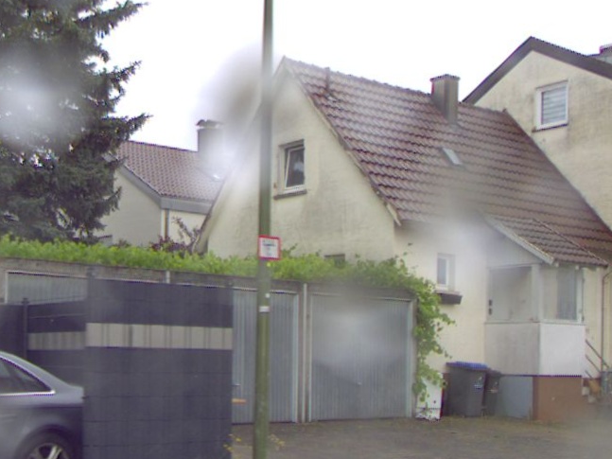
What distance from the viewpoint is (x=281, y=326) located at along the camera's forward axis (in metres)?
16.3

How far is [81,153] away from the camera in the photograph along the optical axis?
24841 mm

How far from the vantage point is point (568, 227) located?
2353 centimetres

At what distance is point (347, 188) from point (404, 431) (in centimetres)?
657

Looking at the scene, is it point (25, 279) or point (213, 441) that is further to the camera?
point (25, 279)

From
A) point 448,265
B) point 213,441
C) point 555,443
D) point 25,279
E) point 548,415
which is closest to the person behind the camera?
point 213,441

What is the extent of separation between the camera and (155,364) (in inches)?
318

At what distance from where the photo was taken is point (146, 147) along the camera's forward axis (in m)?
34.1

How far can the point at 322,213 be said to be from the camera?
20577 millimetres

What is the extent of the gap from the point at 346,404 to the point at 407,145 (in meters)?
6.47

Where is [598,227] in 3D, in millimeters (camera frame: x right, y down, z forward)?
(6731, 61, 24660)

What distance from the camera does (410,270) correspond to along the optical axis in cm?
1899

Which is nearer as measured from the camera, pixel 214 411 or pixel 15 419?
pixel 15 419

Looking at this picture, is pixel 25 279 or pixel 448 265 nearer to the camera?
pixel 25 279

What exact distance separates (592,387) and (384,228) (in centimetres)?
733

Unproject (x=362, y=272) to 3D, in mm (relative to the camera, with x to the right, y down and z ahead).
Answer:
(1008, 779, 18284)

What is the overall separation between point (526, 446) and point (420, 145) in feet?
29.8

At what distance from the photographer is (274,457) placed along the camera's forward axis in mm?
11003

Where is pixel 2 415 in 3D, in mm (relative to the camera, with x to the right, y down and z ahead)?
(-2550, 1503, 7547)

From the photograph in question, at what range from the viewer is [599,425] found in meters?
18.4

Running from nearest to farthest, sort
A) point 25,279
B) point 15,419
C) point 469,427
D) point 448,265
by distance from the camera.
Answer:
point 15,419, point 25,279, point 469,427, point 448,265

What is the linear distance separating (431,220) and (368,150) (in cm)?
186

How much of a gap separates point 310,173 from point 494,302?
4.91 m
